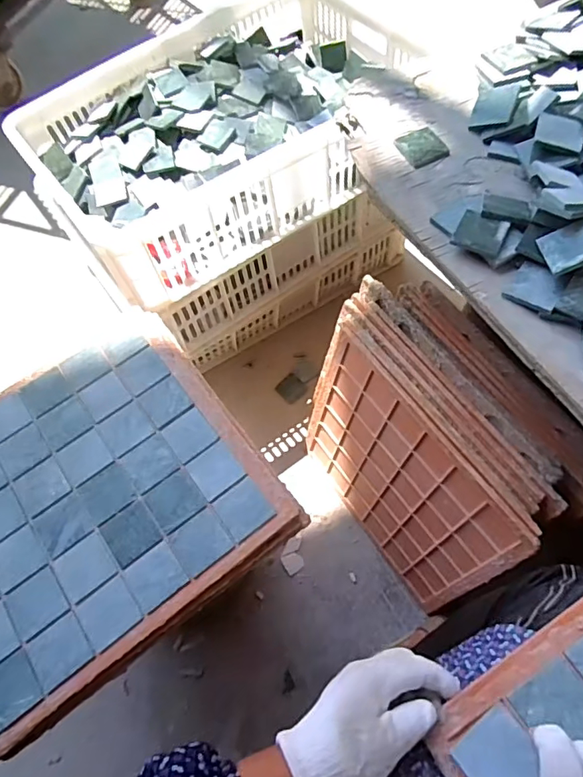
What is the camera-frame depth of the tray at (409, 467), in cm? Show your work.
Opposite edges: (340, 324), (527, 559)
True size across the line of sight: about 43.8 cm
Size in the image = sqrt((527 - 340)^2 + (559 - 324)^2) = 300 px
Focal length: about 500 px
Depth = focal length * true size / size in the image = 500 * 43.8 / 300 = 73.0 cm
